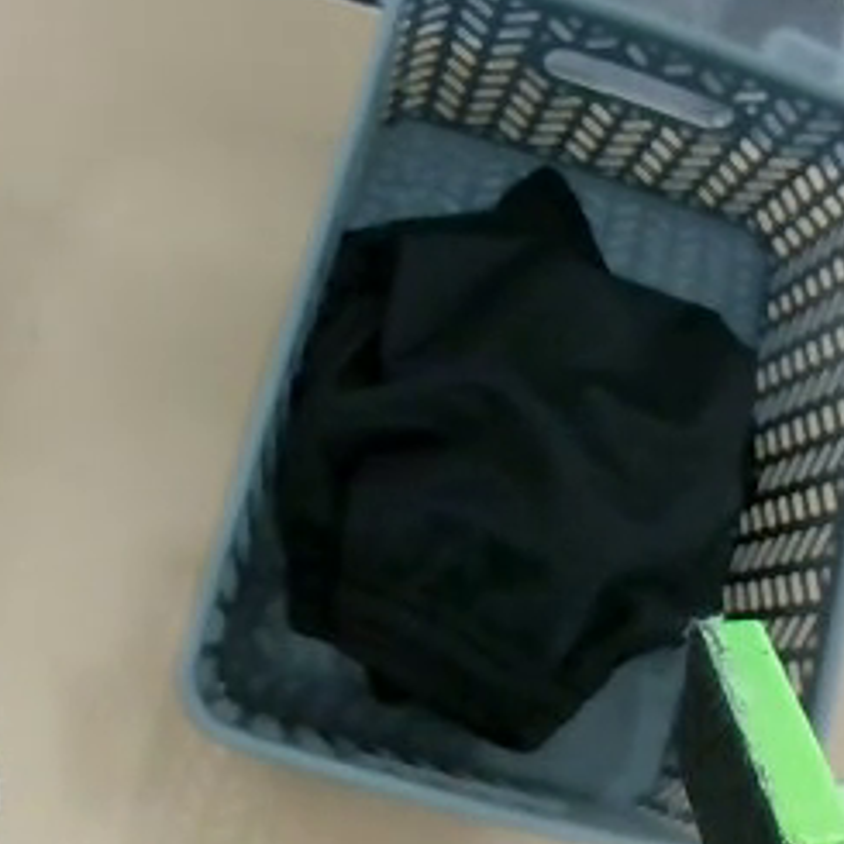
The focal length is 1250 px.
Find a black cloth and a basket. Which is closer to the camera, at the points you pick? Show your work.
Black cloth: pixel (515, 435), depth ≈ 40.5 cm
Basket: pixel (738, 187), depth ≈ 55.7 cm
Comparison: 40.5 < 55.7
Closer: black cloth
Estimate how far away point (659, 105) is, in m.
0.52
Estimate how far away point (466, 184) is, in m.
0.57
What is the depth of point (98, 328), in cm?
53.7
